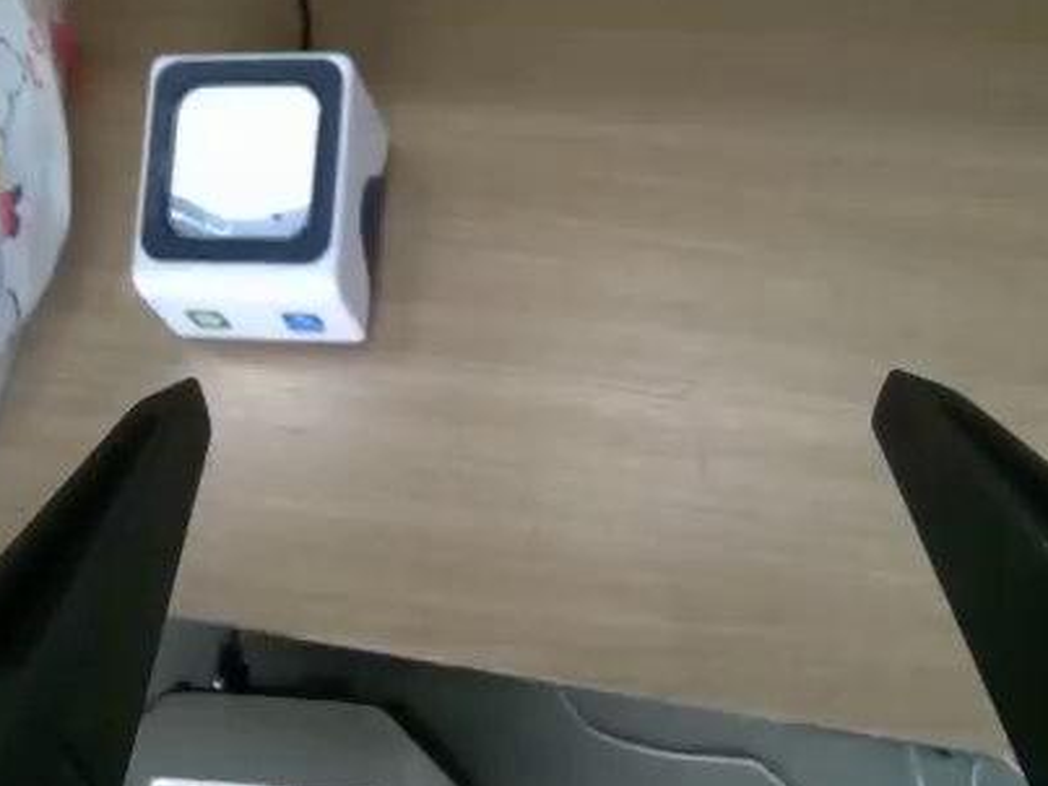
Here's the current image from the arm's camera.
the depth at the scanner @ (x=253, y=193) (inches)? It's 14.6 inches away.
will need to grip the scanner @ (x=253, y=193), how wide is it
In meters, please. About 0.108 meters across.
